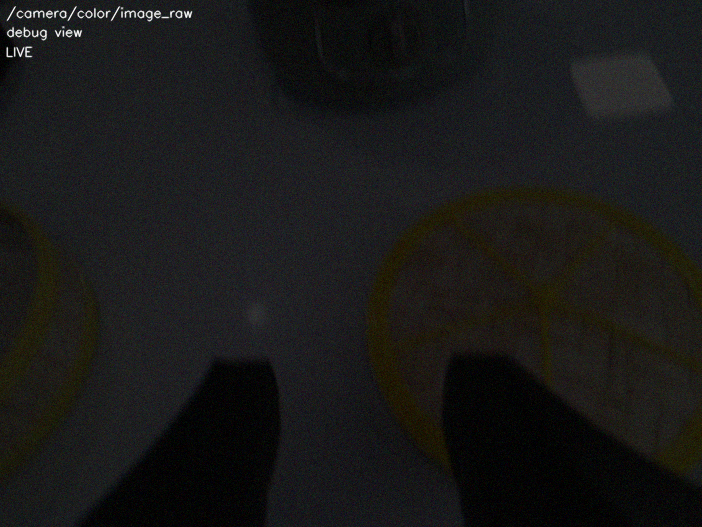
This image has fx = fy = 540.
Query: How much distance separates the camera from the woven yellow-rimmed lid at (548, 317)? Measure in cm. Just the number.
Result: 32.8
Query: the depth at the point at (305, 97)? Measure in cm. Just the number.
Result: 53.6
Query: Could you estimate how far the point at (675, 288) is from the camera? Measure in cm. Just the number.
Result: 34.7
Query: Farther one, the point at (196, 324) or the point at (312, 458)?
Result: point at (196, 324)
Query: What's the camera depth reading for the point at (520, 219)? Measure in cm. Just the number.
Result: 38.8
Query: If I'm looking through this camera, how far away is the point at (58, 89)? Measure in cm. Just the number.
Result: 59.5
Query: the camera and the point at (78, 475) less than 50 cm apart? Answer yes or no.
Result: Yes
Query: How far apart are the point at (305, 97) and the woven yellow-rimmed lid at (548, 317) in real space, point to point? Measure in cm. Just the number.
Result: 32.7
